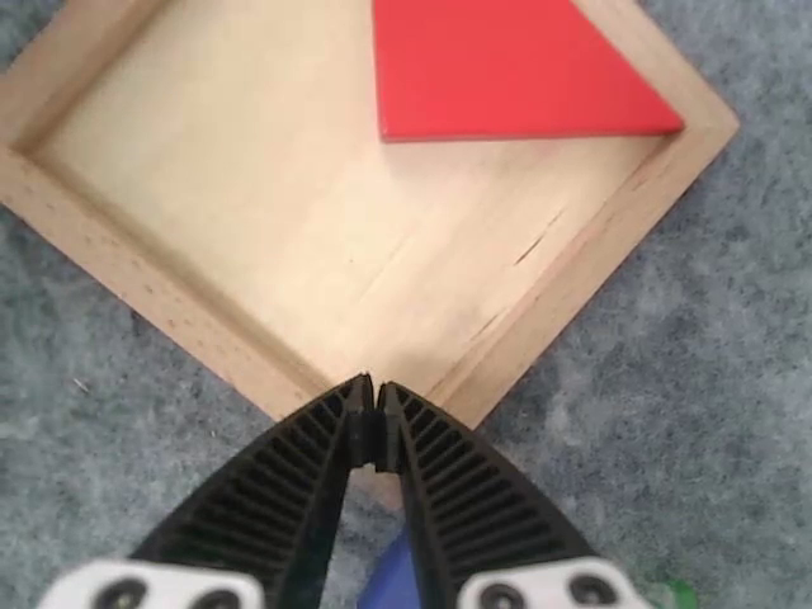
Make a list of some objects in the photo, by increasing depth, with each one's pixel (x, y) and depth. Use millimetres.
red puzzle piece: [447, 69]; 123 mm
wooden tray: [223, 169]; 127 mm

